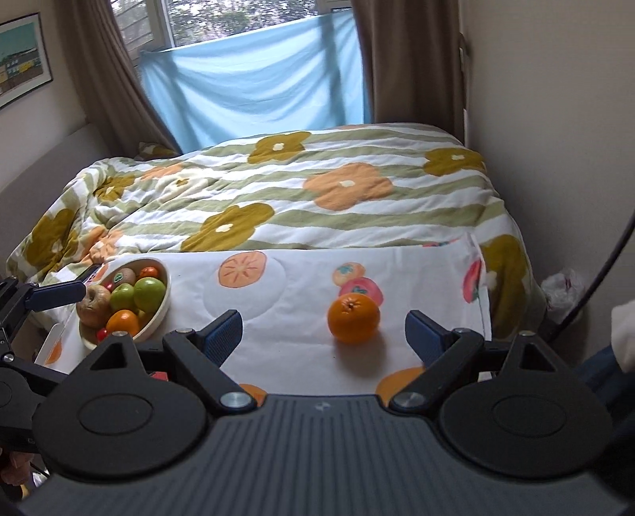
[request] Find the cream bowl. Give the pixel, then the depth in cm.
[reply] (159, 314), 36.8 centimetres
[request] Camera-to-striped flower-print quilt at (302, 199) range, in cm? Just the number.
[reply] 91.8
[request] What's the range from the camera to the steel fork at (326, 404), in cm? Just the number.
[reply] no steel fork visible
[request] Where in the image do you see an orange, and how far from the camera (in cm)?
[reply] (353, 318), 31.3 centimetres
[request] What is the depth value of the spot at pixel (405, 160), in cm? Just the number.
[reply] 102.1
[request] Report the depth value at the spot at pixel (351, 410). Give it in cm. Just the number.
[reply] 5.3
